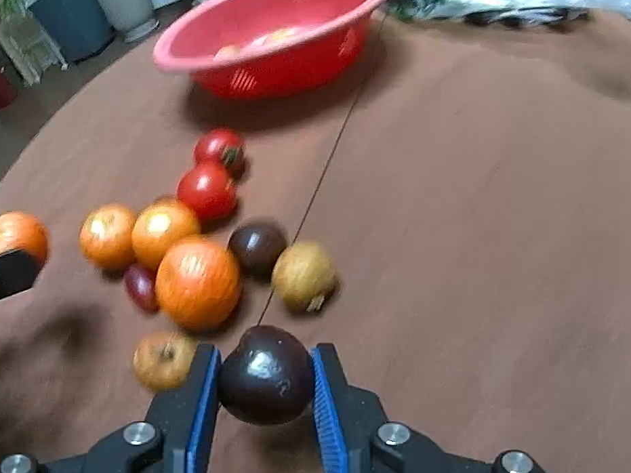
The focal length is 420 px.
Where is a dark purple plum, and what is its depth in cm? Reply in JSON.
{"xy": [266, 375], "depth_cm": 10.9}
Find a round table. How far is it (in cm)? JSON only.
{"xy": [566, 221], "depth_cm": 16.0}
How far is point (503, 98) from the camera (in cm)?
22.0
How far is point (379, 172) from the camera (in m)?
0.219
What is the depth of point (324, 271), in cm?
17.3
